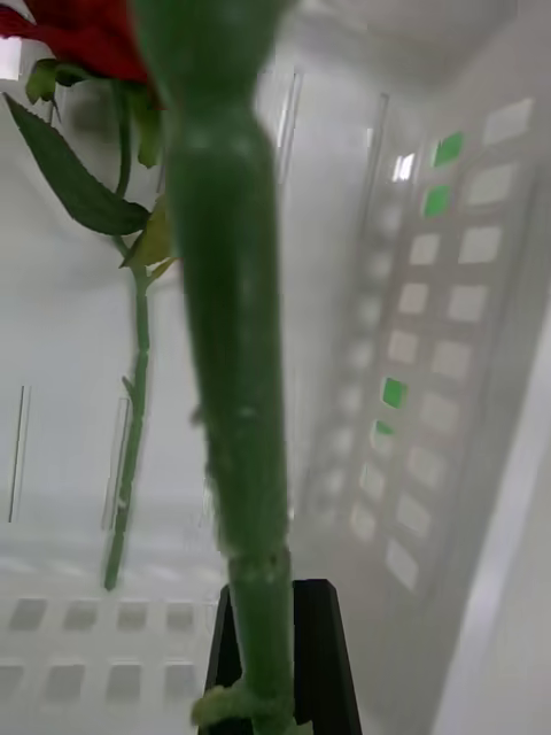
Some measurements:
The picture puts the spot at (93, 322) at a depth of 22.0 centimetres.
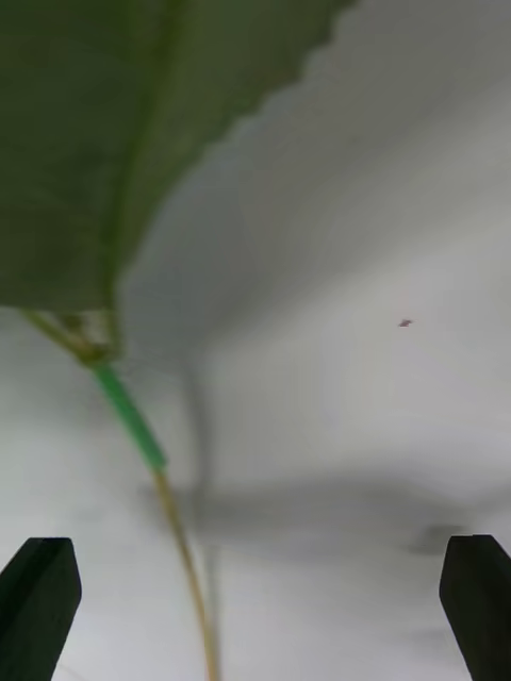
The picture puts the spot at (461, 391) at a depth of 8.4 centimetres.
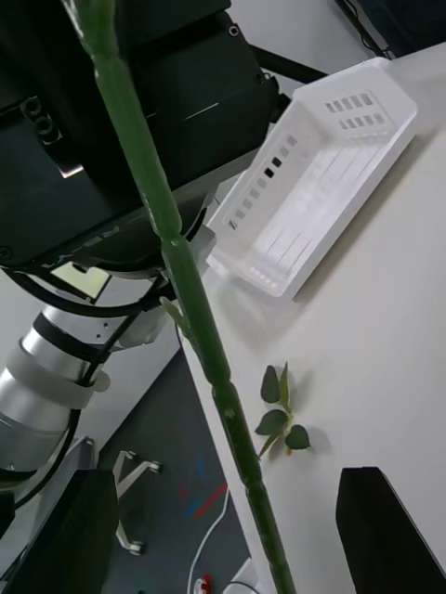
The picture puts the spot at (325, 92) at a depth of 61.1 centimetres.
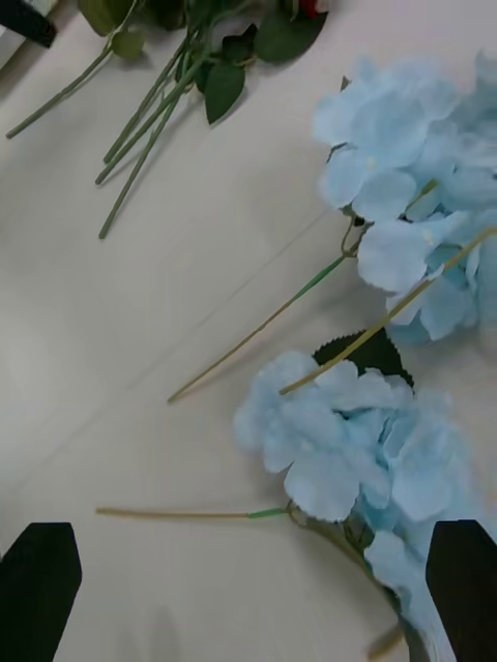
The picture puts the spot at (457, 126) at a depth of 21.9 centimetres.
